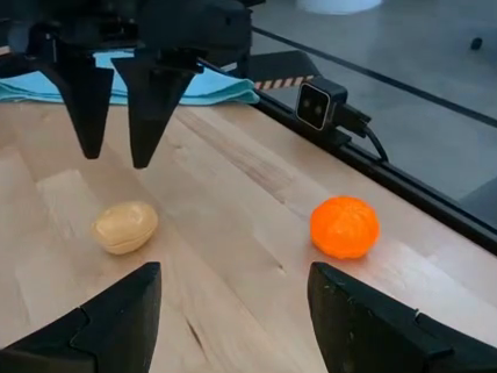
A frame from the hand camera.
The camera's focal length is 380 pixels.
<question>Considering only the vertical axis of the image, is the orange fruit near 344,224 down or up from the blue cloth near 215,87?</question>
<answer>down</answer>
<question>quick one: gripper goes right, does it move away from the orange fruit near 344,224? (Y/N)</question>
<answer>N</answer>
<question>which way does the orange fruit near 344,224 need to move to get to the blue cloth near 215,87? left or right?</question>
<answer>left</answer>
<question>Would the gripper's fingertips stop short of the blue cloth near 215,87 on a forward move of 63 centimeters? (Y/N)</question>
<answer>N</answer>
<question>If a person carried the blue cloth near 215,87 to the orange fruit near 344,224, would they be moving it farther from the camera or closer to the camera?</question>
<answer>closer</answer>
